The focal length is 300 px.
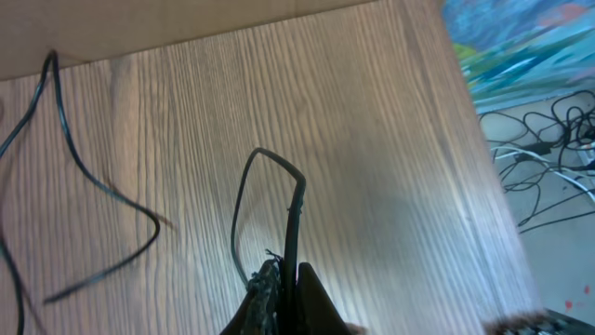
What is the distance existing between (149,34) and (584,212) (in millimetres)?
1500

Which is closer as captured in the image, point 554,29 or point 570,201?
point 554,29

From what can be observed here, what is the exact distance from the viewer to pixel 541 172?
1142 mm

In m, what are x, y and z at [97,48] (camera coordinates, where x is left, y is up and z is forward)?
(0.238, 0.141, 0.359)

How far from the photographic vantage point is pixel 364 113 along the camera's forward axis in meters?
0.36

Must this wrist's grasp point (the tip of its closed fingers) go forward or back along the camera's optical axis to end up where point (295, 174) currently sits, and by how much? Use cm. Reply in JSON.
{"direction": "forward", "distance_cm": 25.0}

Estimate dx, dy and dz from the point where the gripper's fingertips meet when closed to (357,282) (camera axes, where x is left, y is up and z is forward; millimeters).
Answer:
(-68, -90, 229)

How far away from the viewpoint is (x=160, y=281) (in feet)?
1.07

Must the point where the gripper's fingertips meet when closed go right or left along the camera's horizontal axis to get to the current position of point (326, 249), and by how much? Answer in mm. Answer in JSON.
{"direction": "right", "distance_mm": 35}

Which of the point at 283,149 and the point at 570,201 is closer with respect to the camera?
the point at 283,149

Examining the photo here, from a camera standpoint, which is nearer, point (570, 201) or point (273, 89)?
point (273, 89)

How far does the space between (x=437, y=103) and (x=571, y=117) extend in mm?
1238

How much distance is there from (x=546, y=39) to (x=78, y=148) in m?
0.89

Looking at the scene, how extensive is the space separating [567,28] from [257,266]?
0.77 m

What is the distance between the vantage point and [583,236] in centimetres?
110.0

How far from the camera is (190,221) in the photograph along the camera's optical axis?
0.34 metres

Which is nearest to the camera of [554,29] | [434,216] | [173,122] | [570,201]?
[434,216]

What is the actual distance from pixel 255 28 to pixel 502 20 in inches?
17.67

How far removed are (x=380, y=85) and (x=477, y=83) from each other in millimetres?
621

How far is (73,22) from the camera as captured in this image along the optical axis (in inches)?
12.44

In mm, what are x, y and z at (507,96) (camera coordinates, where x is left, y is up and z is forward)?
(-727, 238, 1023)

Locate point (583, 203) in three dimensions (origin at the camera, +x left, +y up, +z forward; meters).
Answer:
(-1.081, -0.140, 1.120)

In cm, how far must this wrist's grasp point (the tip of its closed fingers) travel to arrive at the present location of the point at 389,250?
26.3

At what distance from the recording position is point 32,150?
0.36m

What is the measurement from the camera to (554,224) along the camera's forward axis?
1108 mm

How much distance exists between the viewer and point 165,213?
34.1cm

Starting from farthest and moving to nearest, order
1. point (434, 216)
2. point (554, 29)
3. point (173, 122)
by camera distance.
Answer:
point (554, 29) > point (173, 122) > point (434, 216)
